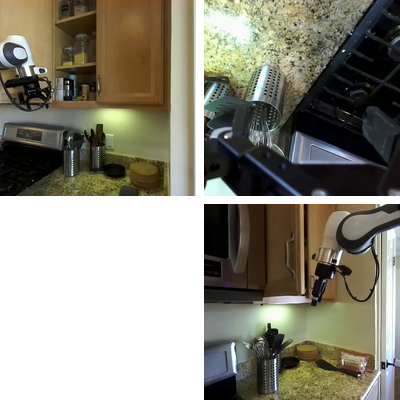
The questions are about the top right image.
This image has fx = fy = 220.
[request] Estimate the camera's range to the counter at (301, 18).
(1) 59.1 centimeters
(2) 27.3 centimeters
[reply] 1
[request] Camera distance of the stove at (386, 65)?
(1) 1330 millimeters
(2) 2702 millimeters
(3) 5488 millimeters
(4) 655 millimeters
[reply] 4
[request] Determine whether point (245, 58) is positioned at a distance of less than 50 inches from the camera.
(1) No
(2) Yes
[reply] 2
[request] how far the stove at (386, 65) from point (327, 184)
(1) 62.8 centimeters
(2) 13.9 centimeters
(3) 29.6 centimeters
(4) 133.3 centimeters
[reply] 1
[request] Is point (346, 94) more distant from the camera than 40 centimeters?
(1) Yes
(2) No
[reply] 1
